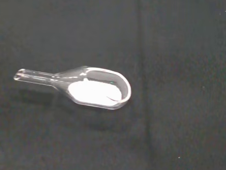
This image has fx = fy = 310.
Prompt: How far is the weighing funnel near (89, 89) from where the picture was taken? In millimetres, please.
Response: 288

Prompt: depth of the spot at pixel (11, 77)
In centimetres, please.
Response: 29.3

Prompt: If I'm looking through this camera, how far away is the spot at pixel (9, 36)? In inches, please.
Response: 12.6

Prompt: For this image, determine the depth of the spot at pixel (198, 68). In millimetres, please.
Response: 341

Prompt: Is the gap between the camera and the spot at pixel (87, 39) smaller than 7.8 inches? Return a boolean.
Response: False

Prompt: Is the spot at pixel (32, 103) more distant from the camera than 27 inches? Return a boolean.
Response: False

